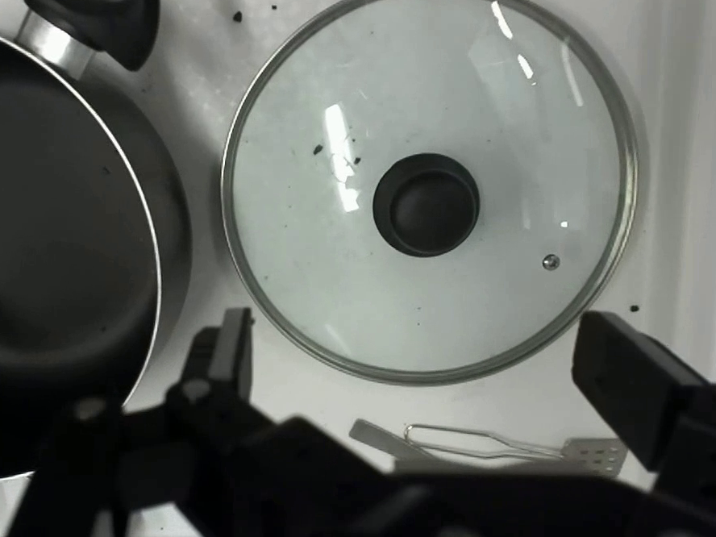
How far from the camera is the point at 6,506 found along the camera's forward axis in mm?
449

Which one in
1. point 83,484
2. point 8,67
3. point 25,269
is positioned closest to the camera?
point 83,484

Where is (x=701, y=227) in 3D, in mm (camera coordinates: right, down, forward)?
(209, -25, 384)

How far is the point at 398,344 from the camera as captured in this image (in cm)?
40.9

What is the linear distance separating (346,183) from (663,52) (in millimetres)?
197

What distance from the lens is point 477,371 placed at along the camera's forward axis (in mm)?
408

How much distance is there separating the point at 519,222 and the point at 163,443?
0.32 m

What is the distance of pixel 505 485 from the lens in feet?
0.32

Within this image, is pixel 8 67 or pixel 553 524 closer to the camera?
pixel 553 524

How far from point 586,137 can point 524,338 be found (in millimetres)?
133

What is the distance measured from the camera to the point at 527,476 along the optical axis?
10.0 centimetres

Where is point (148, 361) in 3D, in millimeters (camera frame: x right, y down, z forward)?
(-108, 48, 296)

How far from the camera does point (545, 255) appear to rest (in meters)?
0.39

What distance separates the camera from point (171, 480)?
0.362ft

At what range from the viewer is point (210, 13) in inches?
13.87

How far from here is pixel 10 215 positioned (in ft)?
1.27

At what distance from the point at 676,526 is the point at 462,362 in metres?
0.34

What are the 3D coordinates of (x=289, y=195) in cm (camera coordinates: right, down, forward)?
(-4.5, -4.8, 38.1)

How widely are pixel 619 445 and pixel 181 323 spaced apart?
31.4 centimetres

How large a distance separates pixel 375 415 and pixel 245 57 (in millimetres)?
257

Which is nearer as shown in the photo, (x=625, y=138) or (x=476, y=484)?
(x=476, y=484)

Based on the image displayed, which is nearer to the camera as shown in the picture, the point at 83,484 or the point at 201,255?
the point at 83,484

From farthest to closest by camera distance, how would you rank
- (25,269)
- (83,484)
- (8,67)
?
(25,269) → (8,67) → (83,484)
